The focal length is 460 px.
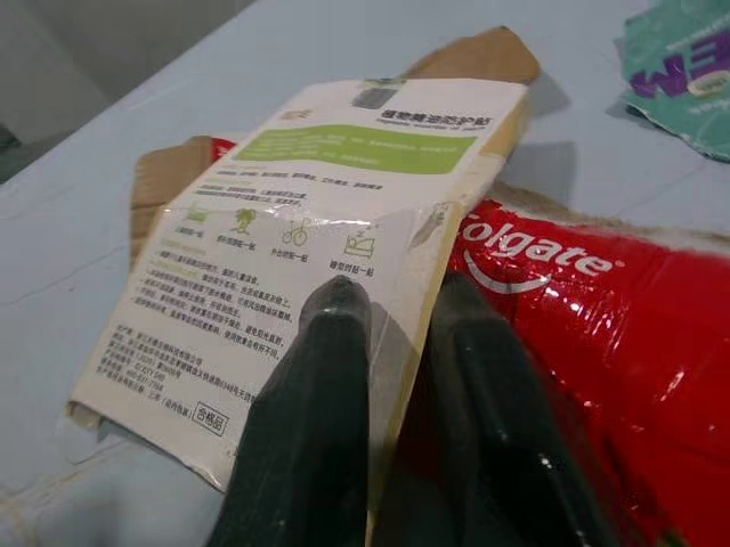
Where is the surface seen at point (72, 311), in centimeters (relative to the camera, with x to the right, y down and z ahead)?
(-12.8, 2.0, 20.2)

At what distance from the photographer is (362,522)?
63 millimetres

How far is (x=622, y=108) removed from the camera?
15.7 cm

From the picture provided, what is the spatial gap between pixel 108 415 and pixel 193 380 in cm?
3.1

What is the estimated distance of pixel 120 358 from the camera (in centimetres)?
13.5

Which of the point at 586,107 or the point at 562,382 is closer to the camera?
the point at 562,382

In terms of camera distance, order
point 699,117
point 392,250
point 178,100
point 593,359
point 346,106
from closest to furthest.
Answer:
point 593,359 < point 392,250 < point 699,117 < point 346,106 < point 178,100

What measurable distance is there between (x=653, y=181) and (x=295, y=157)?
11.0 cm

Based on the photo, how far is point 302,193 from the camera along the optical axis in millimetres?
138

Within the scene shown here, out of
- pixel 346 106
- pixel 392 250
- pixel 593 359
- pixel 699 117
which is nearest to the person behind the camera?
pixel 593 359

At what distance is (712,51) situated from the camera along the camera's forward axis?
0.485ft

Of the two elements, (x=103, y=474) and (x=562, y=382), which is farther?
(x=103, y=474)

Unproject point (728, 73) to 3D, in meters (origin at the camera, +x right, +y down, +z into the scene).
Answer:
(0.111, -0.059, 0.141)

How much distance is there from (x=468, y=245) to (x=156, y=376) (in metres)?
0.090

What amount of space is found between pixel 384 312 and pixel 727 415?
0.062 metres

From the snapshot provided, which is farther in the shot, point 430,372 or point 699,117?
point 699,117

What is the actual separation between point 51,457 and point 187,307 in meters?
0.063

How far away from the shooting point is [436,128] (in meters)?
0.143

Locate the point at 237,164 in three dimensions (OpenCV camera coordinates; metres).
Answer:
(-0.045, -0.037, 0.166)

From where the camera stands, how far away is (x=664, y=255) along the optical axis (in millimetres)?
97

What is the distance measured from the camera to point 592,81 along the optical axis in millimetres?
173

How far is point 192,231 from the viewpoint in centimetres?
14.3
